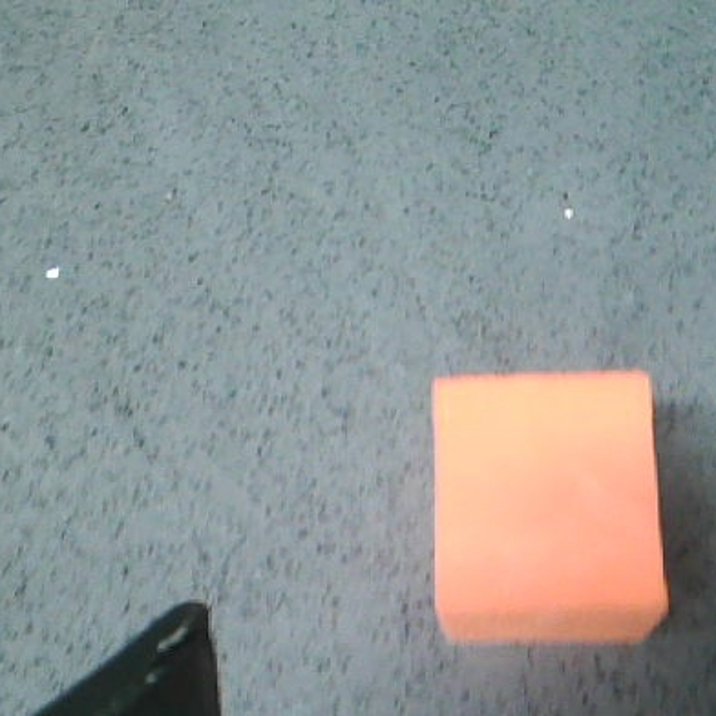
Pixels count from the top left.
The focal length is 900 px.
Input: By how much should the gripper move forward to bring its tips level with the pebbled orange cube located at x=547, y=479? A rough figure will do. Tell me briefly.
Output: About 0.11 metres along the axis.
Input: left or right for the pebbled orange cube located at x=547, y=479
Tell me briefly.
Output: Right, I think.
